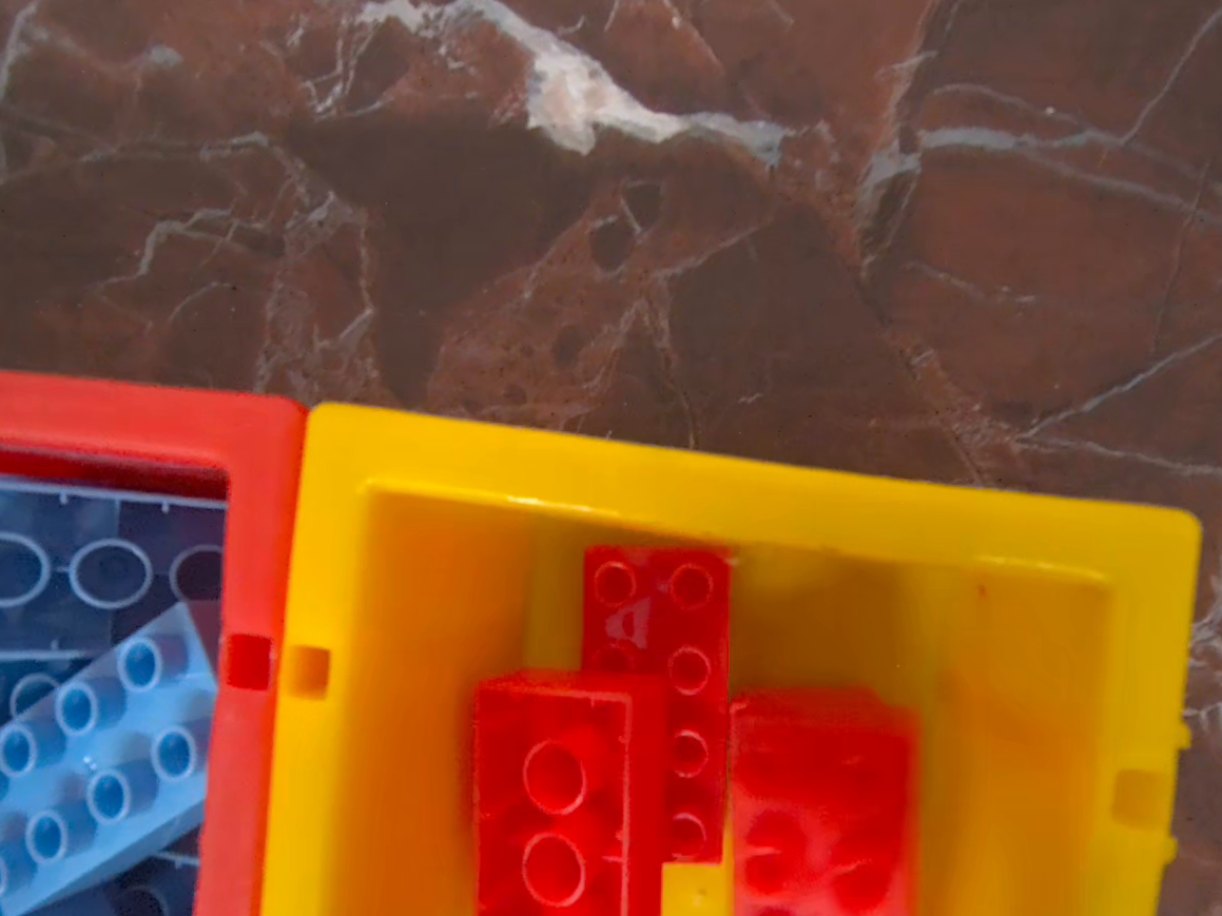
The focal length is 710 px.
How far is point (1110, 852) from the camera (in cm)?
9.2
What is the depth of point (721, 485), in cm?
9.4
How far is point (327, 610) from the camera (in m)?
0.10
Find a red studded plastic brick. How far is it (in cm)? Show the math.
Pixel: (565, 733)
Edge pixels: (477, 873), (659, 873)
Size in pixels = 659 - 477 = 182 px
Actual size: about 3.3 cm
Depth = focal length * actual size / size in pixels = 710 * 3.3 / 182 = 12.9 cm
